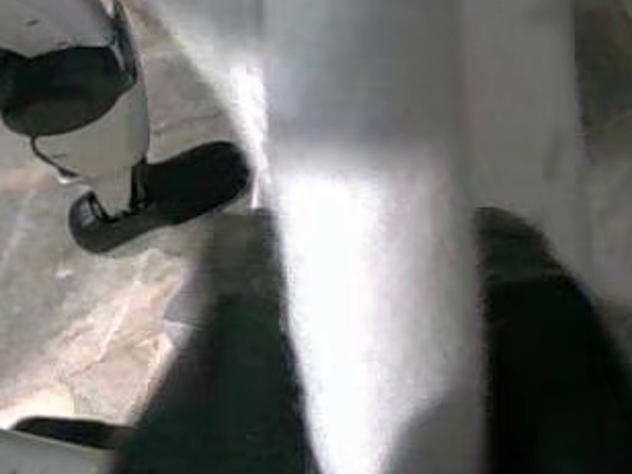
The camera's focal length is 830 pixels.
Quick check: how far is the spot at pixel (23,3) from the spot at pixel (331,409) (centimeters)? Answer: approximately 41.9 centimetres
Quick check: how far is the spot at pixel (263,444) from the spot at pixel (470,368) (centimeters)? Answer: approximately 1.6 centimetres
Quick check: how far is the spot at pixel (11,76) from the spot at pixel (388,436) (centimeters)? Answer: approximately 46.6 centimetres
